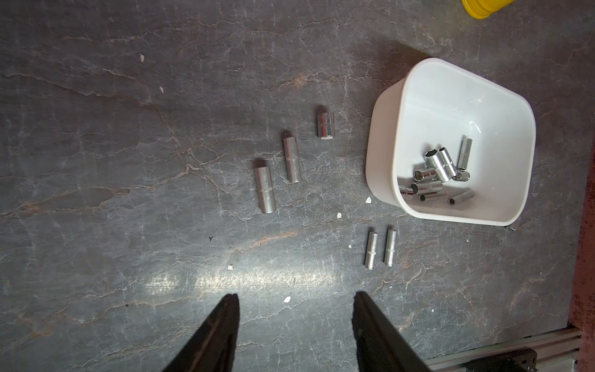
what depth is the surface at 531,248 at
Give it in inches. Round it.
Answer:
17 inches
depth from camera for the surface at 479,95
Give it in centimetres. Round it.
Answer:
27 centimetres
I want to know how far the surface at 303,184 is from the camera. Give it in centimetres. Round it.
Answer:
25 centimetres
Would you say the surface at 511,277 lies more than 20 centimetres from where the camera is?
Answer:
Yes
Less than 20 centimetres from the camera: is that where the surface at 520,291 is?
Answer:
No
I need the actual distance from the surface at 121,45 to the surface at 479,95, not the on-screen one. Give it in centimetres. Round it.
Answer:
41 centimetres
